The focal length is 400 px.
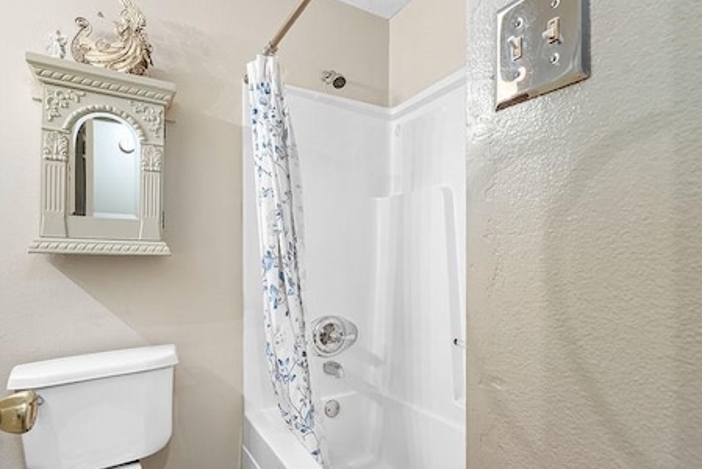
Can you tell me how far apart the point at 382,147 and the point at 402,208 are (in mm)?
388

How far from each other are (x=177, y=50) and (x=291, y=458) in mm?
1664

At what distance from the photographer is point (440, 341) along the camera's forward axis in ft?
5.71

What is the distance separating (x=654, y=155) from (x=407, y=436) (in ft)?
5.83

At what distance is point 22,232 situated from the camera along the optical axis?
57.5 inches

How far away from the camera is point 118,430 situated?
1368 mm

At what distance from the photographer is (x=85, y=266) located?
1.53 metres

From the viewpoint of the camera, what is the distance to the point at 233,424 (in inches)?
68.1

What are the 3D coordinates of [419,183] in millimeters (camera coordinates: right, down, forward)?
(351, -249, 1976)

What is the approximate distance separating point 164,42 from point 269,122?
60 centimetres

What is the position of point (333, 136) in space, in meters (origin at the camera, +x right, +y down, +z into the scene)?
(-0.08, -0.49, 2.03)

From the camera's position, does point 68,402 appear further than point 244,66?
No

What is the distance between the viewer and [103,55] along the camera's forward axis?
1518 mm

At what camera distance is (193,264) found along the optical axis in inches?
67.1

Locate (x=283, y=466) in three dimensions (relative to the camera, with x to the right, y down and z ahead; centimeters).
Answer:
(-22, 78, 129)

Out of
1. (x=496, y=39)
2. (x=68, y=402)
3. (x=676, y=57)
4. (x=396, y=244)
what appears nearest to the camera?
(x=676, y=57)

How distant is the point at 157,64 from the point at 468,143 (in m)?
1.58

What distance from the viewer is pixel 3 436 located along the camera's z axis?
1.38m

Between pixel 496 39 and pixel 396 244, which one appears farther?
pixel 396 244

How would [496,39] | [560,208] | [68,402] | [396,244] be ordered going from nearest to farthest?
[560,208] < [496,39] < [68,402] < [396,244]

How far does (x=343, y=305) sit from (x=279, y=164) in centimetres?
81

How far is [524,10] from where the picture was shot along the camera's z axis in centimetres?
49
